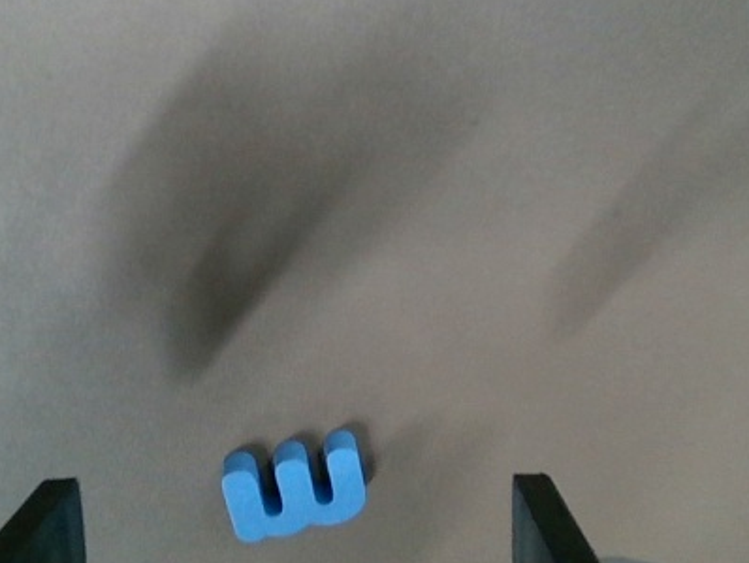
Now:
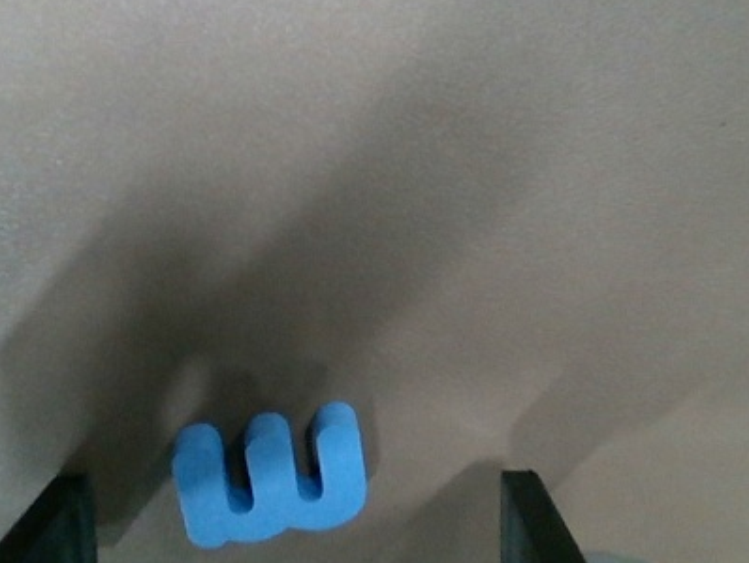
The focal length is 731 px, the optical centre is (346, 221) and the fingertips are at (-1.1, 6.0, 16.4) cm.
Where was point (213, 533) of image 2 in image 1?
[254, 532]
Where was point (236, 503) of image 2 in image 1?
[269, 509]
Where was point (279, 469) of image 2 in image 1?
[300, 482]
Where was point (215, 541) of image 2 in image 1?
[255, 537]
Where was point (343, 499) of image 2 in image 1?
[349, 501]
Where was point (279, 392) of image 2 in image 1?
[297, 425]
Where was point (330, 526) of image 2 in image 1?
[340, 521]
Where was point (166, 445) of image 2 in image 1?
[214, 468]
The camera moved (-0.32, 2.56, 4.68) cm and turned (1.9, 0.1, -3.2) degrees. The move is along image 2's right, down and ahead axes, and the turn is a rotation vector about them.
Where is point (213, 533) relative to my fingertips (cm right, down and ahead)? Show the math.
Match in image 1: (254, 532)
Lens distortion: small
Without the rotation = (254, 532) rotated by (-1.9, -0.1, 3.2) degrees = (233, 555)
Shift in y = 555 − 533 = 22 px
Pixels from centre = 555 − 221 = 334 px
Depth = (focal length × move down − pixels from centre × move ahead) / shift = (731 × 2.56 − 334 × 4.68) / 22 = (1871.36 − 1563.12) / 22 = 308.24 / 22 = 14.0 cm
Right of the camera = (x − centre x) × depth / focal length = (213 − 346) × 14.0 / 731 = -2.5 cm
Down from the camera = (y − centre y) × depth / focal length = (533 − 221) × 14.0 / 731 = 6.0 cm
From the fingertips = (right, down, depth) − fingertips = (-2.5, 6.0, 14.0) − (-1.1, 6.0, 16.4) = (-1.4, 0.0, -2.4) cm
Would the fingertips close on that exact spot? yes
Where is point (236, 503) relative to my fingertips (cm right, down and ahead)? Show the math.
Match in image 1: (269, 509)
Lens distortion: small
Without the rotation = (269, 509) rotated by (-1.9, -0.1, 3.2) degrees = (250, 533)
Shift in y = 533 − 503 = 30 px
Pixels from centre = 533 − 221 = 312 px
Depth = (focal length × move down − pixels from centre × move ahead) / shift = (731 × 2.56 − 312 × 4.68) / 30 = (1871.36 − 1460.16) / 30 = 411.2 / 30 = 13.7 cm
Right of the camera = (x − centre x) × depth / focal length = (236 − 346) × 13.7 / 731 = -2.1 cm
Down from the camera = (y − centre y) × depth / focal length = (503 − 221) × 13.7 / 731 = 5.3 cm
From the fingertips = (right, down, depth) − fingertips = (-2.1, 5.3, 13.7) − (-1.1, 6.0, 16.4) = (-1.0, -0.7, -2.7) cm
Would the fingertips close on that exact spot? maybe
